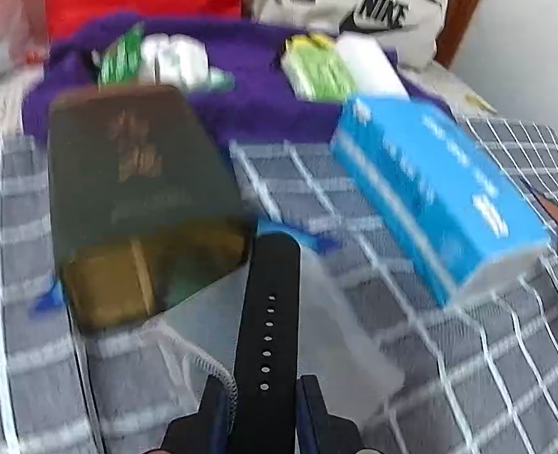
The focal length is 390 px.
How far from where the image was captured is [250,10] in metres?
0.443

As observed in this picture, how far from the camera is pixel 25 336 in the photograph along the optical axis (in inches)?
5.64

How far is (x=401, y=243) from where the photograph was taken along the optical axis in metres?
0.240

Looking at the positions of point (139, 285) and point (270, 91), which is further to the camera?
point (270, 91)

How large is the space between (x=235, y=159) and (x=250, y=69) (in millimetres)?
162

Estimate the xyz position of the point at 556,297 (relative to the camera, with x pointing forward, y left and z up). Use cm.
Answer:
(24.9, -22.7, -4.7)

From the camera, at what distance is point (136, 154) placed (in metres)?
0.155

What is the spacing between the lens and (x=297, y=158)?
283 mm

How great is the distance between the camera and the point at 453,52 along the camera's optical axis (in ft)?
2.382

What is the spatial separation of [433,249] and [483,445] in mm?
116

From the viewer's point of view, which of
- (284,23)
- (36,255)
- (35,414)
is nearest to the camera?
(35,414)

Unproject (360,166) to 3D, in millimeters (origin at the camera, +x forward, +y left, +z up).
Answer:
(271, -58, 44)

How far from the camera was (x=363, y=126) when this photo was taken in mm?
257

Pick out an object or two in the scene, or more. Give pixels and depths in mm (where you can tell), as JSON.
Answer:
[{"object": "translucent white pouch", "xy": [341, 337]}, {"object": "dark green tin", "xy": [135, 191], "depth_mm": 141}]

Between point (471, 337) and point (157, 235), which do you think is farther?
point (471, 337)

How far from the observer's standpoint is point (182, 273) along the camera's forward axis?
0.512ft

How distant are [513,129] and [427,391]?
42.1 cm

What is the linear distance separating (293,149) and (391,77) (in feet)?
0.482
